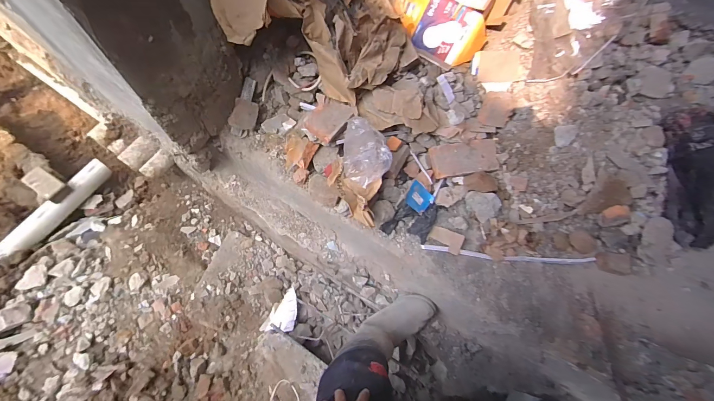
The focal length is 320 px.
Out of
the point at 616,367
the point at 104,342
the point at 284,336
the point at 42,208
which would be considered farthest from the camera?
the point at 42,208

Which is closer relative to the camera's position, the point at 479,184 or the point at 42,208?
the point at 479,184

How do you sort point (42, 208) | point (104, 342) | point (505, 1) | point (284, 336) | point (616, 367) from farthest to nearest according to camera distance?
point (42, 208)
point (104, 342)
point (284, 336)
point (505, 1)
point (616, 367)

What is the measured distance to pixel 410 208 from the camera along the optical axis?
37.28 inches

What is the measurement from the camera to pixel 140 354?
137.7cm

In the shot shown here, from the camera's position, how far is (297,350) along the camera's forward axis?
1159 mm

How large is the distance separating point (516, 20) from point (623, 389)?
1040mm

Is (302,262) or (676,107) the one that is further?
(302,262)

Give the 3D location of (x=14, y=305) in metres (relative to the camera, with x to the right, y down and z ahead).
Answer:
(-1.550, 0.476, 1.459)

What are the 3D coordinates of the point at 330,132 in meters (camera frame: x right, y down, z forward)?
(-0.077, -0.200, 0.946)

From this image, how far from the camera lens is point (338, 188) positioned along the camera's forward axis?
36.69 inches

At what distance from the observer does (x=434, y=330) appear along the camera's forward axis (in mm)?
1099

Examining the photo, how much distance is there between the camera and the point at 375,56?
92.3cm

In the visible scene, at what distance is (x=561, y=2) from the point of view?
3.345ft

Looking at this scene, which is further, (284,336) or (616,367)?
(284,336)

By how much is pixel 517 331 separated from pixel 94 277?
1846 mm

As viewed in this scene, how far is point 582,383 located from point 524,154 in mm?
643

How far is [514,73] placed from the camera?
1.018 metres

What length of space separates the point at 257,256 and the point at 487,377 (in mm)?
1104

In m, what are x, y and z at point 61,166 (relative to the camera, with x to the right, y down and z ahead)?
(-1.906, -0.222, 2.077)

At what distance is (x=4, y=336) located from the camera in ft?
4.500

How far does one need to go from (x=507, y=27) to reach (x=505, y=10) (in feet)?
0.209

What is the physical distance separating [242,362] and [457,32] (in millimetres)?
1486
